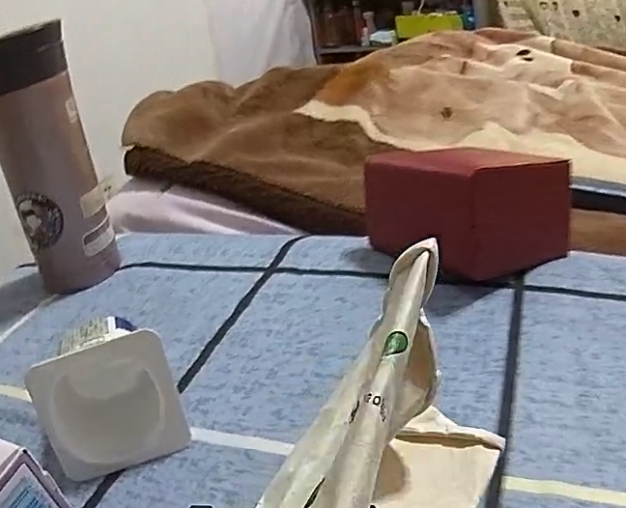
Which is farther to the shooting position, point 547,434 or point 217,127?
point 217,127

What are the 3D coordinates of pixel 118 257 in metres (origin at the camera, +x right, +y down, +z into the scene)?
(-0.152, -0.001, 0.452)

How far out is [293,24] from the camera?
2238 millimetres

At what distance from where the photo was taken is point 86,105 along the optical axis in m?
1.39

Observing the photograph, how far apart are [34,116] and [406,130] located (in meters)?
0.54

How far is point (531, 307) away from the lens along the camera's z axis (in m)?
0.32

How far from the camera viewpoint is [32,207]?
1.285 feet

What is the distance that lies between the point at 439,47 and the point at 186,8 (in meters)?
0.77

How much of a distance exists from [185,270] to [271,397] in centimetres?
16.5

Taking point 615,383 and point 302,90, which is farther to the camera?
point 302,90

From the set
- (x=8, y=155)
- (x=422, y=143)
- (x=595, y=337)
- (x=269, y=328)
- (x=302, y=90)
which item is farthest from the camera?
(x=302, y=90)

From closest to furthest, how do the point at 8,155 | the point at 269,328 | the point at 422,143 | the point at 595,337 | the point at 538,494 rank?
1. the point at 538,494
2. the point at 595,337
3. the point at 269,328
4. the point at 8,155
5. the point at 422,143

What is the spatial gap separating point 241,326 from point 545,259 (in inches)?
7.68

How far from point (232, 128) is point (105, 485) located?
1.918 feet

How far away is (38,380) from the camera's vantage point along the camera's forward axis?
0.736ft

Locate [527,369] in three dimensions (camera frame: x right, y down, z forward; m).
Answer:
(0.104, 0.052, 0.272)

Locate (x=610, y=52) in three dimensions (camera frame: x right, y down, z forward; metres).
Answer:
(0.784, -0.572, 1.395)

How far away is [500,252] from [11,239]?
1.18 metres

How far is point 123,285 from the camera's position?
41.1 centimetres

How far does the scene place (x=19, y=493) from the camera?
0.438ft

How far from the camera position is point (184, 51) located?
170.8cm

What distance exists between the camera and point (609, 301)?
31.7cm
